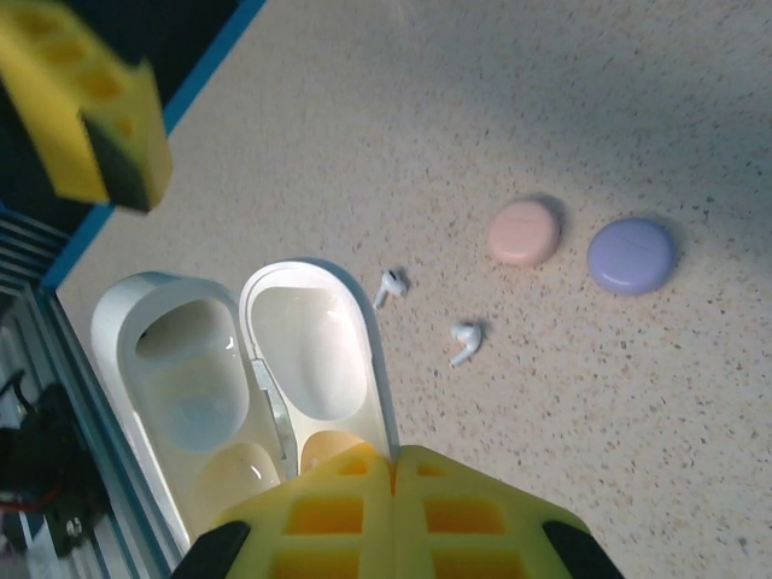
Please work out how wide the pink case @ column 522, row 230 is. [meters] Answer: I'd put it at 0.05 meters.
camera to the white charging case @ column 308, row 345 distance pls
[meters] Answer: The white charging case @ column 308, row 345 sits about 0.09 meters away.
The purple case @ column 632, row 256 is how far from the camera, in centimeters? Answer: 28 centimeters or so.
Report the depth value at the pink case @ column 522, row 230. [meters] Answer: That's 0.32 meters.
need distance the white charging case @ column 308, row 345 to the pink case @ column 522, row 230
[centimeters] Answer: The distance is about 26 centimeters.
